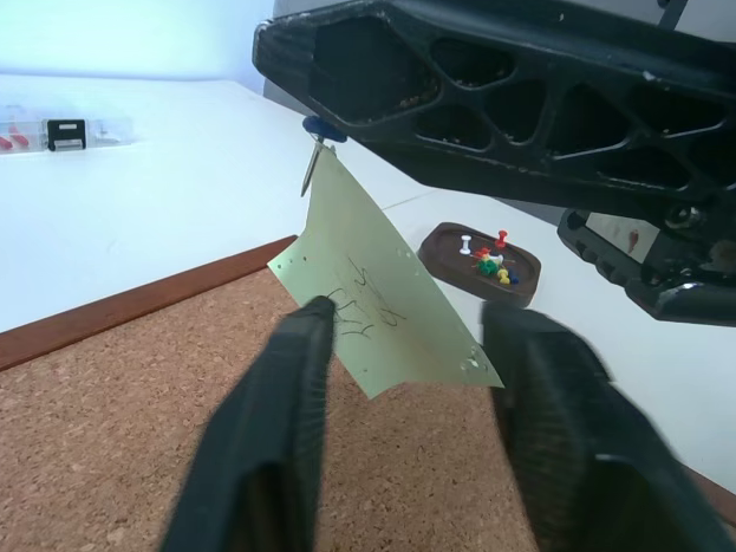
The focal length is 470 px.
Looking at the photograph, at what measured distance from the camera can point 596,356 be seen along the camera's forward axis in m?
0.087

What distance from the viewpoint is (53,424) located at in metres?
0.151

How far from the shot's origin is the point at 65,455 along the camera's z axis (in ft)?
0.470

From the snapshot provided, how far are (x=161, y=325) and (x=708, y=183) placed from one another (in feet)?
0.655

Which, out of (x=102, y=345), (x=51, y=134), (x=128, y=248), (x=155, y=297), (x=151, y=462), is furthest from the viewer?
(x=51, y=134)

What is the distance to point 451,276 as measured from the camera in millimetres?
321

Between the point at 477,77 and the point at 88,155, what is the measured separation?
38.9cm

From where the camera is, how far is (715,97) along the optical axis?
6.4cm

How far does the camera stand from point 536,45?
61mm

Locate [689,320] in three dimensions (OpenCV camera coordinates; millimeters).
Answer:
(59, 8, 85)

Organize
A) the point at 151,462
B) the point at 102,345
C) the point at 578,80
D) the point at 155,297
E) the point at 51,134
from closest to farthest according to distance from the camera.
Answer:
the point at 578,80
the point at 151,462
the point at 102,345
the point at 155,297
the point at 51,134

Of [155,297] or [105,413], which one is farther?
[155,297]

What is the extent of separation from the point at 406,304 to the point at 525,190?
4.0 cm

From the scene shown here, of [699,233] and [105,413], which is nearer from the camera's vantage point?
[699,233]

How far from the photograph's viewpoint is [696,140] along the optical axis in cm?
6.6

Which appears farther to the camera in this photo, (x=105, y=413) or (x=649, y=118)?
(x=105, y=413)

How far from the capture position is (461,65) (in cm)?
6.4

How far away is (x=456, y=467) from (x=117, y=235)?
230 mm

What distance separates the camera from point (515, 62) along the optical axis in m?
0.062

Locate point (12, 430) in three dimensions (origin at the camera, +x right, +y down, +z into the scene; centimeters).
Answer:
(-11.3, 4.9, 14.6)

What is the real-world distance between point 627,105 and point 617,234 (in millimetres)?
38

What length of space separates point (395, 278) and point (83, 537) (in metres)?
0.112

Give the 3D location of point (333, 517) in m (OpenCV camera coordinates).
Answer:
(-0.011, 0.077, 0.148)
